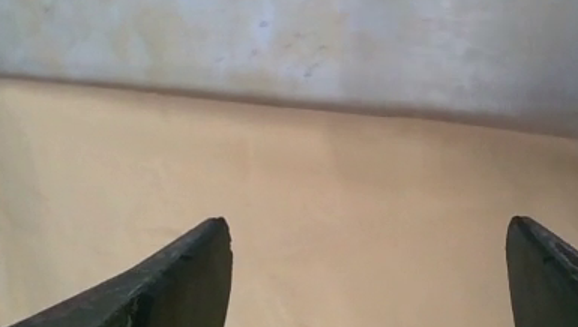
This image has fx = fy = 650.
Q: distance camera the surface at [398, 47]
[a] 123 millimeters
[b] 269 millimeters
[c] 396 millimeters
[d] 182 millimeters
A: [d] 182 millimeters
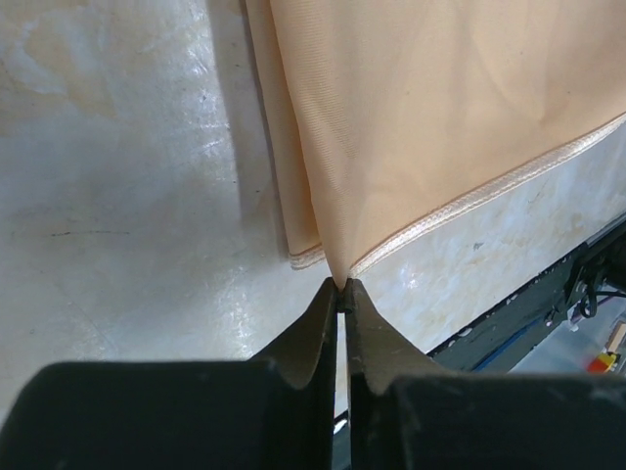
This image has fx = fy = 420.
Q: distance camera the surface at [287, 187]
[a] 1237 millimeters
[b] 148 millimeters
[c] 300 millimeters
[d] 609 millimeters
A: [b] 148 millimeters
